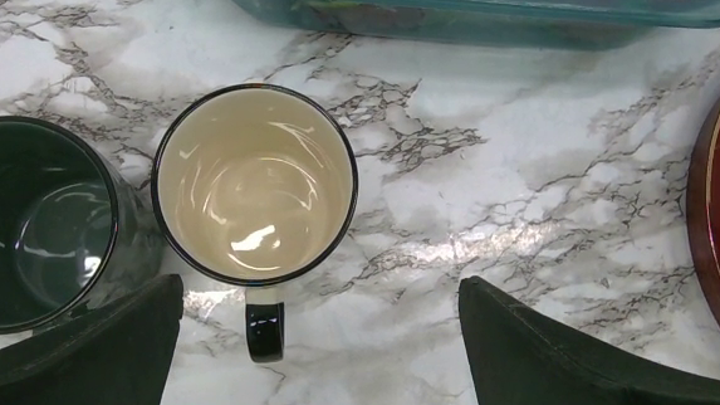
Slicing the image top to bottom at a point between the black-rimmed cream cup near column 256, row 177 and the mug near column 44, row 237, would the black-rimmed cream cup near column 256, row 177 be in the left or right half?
Right.
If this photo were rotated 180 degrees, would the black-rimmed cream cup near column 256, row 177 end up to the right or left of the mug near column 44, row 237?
Left.
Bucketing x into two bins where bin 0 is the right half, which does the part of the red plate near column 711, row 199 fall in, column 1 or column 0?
Column 0.
